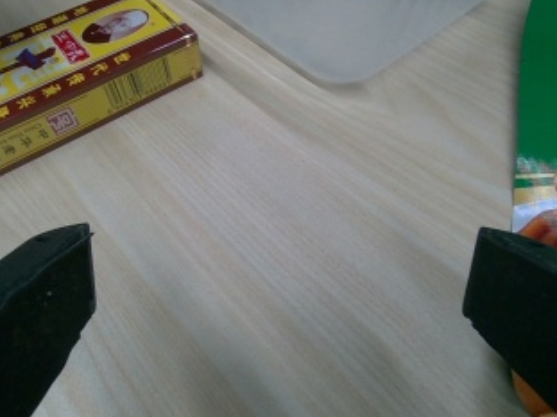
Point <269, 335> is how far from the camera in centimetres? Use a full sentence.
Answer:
The camera is separated from point <269, 335> by 12.6 cm.
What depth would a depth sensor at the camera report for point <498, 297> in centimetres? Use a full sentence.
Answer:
The camera is separated from point <498, 297> by 8.1 cm.
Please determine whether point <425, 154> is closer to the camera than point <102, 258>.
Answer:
No.
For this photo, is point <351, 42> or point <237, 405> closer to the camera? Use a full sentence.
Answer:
Looking at point <351, 42> and point <237, 405>, the camera sits closer to point <237, 405>.
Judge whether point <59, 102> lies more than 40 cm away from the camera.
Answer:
No.
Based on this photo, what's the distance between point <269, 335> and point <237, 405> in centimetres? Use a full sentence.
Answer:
The vector from point <269, 335> to point <237, 405> has a length of 2.3 cm.
